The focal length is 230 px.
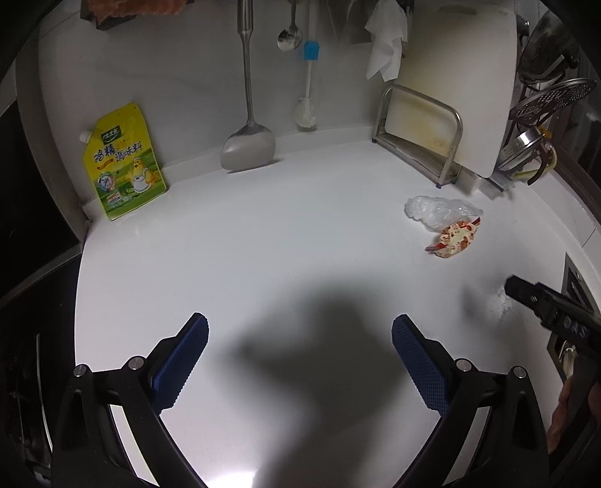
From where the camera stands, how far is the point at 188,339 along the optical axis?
8.5cm

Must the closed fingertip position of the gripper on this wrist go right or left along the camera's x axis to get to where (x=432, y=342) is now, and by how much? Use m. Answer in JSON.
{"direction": "right", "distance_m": 0.056}

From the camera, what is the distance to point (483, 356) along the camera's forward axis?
0.185 metres

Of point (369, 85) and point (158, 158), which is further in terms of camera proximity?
point (369, 85)

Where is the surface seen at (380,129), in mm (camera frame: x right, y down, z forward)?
(196, -299, 485)

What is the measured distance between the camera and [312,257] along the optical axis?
272 mm

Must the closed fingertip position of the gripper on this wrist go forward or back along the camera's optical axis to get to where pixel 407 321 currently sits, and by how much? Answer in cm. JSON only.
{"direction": "back", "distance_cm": 3.3}

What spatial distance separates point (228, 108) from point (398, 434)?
498 mm

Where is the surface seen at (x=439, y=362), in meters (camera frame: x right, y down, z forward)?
(0.052, 0.042, 0.067)

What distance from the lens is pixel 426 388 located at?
68 millimetres

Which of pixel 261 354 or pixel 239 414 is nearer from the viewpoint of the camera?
pixel 239 414

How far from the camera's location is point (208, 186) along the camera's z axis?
363 millimetres

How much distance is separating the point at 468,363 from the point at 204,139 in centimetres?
43.9

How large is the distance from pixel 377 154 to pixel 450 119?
0.641 feet

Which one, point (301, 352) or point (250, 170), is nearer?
point (301, 352)

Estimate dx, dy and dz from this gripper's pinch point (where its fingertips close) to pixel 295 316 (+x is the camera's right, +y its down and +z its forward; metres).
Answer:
(-0.005, 0.031, 0.092)

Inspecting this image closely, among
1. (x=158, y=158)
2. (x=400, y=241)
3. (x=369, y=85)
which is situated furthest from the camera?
(x=369, y=85)

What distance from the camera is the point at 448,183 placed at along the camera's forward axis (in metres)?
0.412

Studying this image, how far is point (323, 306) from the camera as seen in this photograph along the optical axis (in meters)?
0.231

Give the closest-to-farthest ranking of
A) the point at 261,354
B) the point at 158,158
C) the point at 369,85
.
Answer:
the point at 261,354
the point at 158,158
the point at 369,85

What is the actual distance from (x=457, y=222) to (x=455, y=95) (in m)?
0.253

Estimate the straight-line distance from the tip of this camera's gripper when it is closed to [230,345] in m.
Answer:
0.110

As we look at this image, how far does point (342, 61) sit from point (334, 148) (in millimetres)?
202

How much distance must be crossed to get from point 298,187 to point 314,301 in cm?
20.3

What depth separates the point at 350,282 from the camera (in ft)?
0.825

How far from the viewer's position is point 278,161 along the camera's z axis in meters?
0.420

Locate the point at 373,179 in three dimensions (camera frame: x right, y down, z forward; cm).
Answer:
(13.4, -13.2, 39.5)
